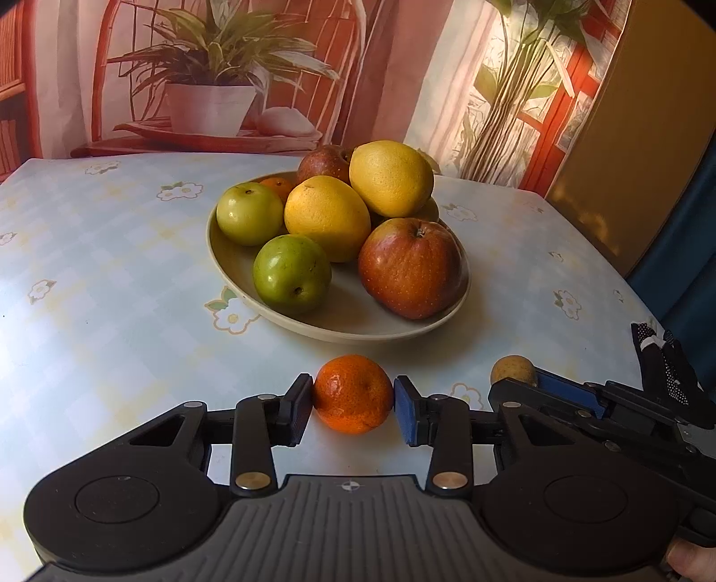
**Is the tangerine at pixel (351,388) more than 50 mm wide? (Y/N)**
N

**Relative to the photo, should the large yellow citrus fruit at pixel (391,176) be pushed down or up so it arrives at the tangerine?**
down

**how far and which way, in camera directions (left/right, up/down, forward/back), is the large yellow citrus fruit at pixel (391,176) from the beige plate at pixel (349,318)? [mm]**
28 right, 93 up and 2 back

**If the gripper picked up the tangerine, would it bring it closer to the camera or farther from the camera to place it at the large yellow citrus fruit at pixel (391,176)?**
farther

